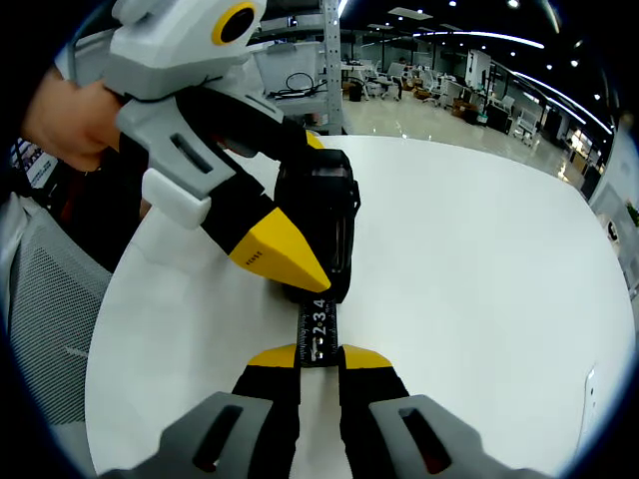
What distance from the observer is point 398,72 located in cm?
296.6

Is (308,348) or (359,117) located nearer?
(308,348)

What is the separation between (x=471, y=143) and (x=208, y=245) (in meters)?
3.36

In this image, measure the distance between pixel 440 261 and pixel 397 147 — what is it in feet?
0.73

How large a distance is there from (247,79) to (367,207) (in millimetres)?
761

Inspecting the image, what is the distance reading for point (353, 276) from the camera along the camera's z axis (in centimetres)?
16.0

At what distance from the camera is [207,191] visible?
68 millimetres

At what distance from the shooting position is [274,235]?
0.275 ft

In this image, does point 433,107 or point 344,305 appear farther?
point 433,107

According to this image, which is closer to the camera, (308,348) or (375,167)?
(308,348)

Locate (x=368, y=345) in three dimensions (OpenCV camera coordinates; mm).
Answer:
(30, 66, 127)

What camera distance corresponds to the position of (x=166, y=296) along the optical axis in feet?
0.50

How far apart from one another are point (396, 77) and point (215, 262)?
4.70 meters

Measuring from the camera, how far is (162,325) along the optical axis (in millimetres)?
134

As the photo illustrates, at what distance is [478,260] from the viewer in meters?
0.16

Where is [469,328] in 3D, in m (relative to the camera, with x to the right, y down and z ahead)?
(0.112, 0.064, 0.124)

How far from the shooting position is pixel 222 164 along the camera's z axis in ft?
0.25
